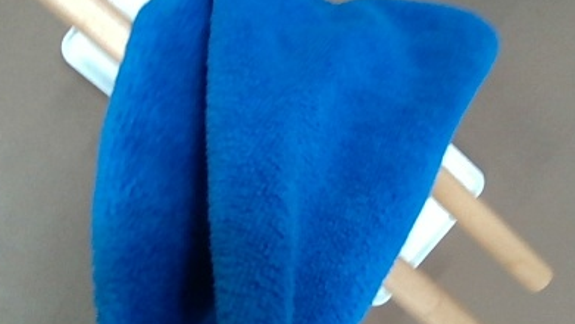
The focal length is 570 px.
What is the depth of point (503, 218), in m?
0.36
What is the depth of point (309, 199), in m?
0.14
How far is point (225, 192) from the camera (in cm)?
12.6
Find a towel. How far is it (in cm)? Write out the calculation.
Pixel: (281, 118)
Endpoints: (111, 101), (396, 251)
Apparent span = √((396 − 111)² + (251 − 101)²) = 322 px
Real span ≈ 8.1 cm
Depth = focal length × real span / apparent span = 570 × 8.1 / 322 = 14.3 cm
